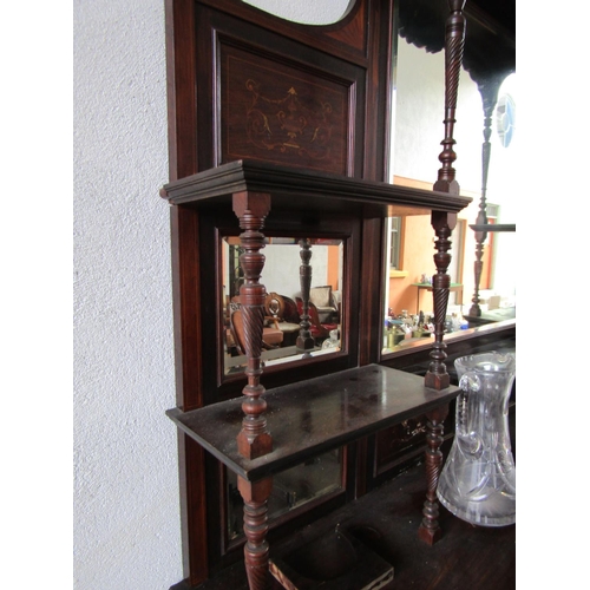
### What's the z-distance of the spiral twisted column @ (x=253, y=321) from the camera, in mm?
633 mm

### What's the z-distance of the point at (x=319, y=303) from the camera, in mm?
941 mm

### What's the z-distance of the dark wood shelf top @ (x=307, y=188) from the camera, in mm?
657 mm

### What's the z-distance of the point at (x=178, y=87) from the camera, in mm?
731 mm

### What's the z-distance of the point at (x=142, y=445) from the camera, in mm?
771 mm

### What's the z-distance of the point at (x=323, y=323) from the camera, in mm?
951 mm

